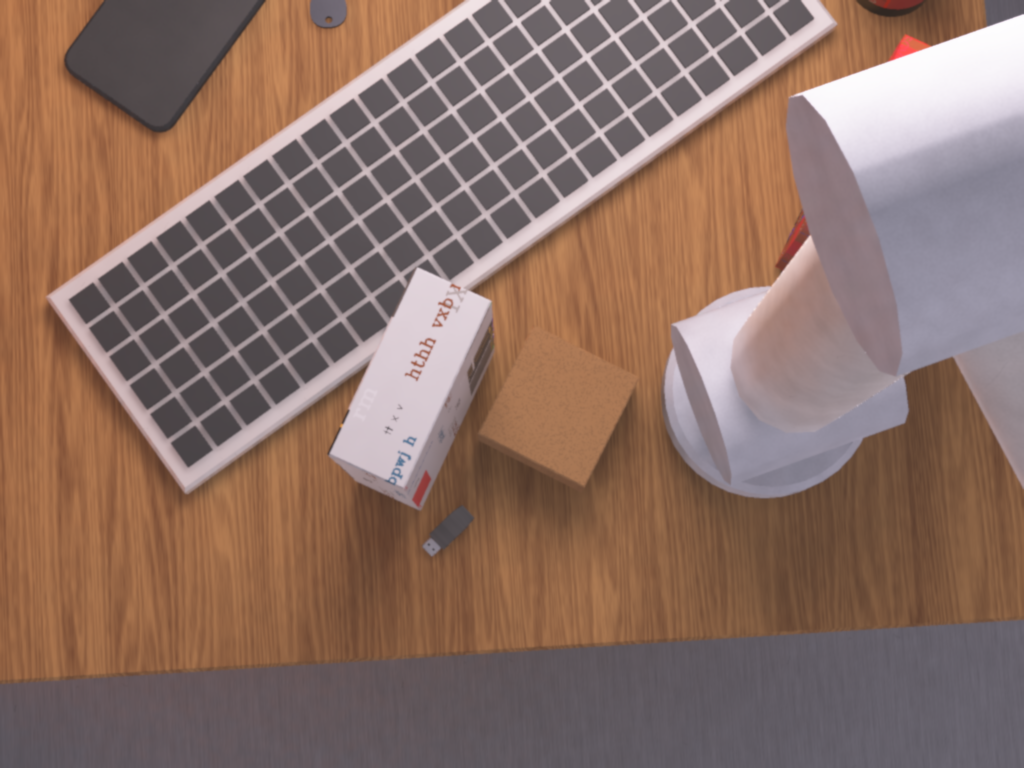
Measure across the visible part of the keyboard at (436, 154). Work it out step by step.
Actual size: about 13.1 cm
Endpoints: (373, 66), (512, 260)
Apparent size = sqrt((512 - 373)^2 + (260 - 66)^2) = 239 px
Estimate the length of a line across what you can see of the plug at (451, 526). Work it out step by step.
Actual size: about 3.0 cm
Endpoints: (427, 551), (467, 511)
Apparent size = sqrt((467 - 427)^2 + (551 - 511)^2) = 57 px
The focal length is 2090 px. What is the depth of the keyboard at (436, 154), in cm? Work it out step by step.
Depth = focal length * actual size / apparent size = 2090 * 13.1 / 239 = 114.6 cm
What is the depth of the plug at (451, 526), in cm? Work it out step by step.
Depth = focal length * actual size / apparent size = 2090 * 3.0 / 57 = 110.0 cm
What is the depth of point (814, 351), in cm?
77.6
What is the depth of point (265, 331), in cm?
111.9
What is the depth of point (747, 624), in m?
1.115
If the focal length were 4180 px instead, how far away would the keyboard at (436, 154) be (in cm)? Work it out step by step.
Depth = focal length * actual size / apparent size = 4180 * 13.1 / 239 = 229.1 cm
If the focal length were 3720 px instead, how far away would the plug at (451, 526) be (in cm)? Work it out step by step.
Depth = focal length * actual size / apparent size = 3720 * 3.0 / 57 = 195.8 cm
